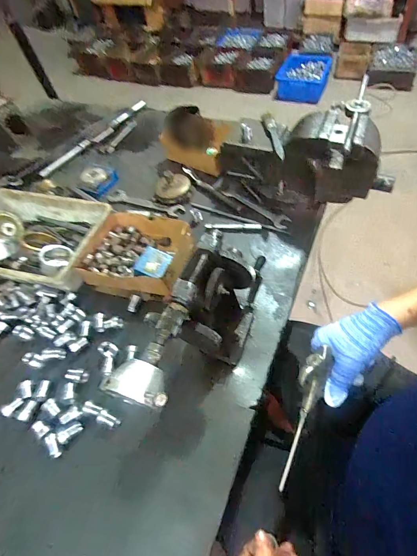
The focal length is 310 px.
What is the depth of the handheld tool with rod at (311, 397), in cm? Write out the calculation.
Edge pixels: (323, 347), (279, 493)
True size parallel to the image plane ≈ 17.9 cm
Size in pixels = √((323 − 279)² + (493 − 347)²) = 152 px
Depth = focal length × true size / size in pixels = 310 × 17.9 / 152 = 36.5 cm
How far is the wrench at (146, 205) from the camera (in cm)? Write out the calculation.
Edge pixels: (106, 196), (184, 213)
True size parallel to the image plane ≈ 16.9 cm
Size in pixels = √((184 − 106)² + (213 − 196)²) = 80 px
Depth = focal length × true size / size in pixels = 310 × 16.9 / 80 = 65.5 cm
